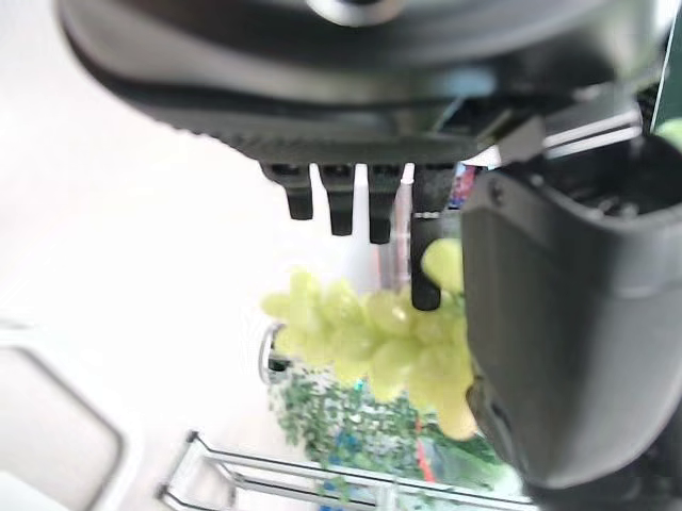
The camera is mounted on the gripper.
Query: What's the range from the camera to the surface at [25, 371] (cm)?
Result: 60.7 cm
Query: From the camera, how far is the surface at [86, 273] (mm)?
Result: 724 mm
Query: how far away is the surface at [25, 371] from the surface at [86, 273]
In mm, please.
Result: 220 mm
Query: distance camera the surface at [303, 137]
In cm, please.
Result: 6.3 cm
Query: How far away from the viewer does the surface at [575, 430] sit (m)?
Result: 0.062 m
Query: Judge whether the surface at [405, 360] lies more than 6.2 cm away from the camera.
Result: yes
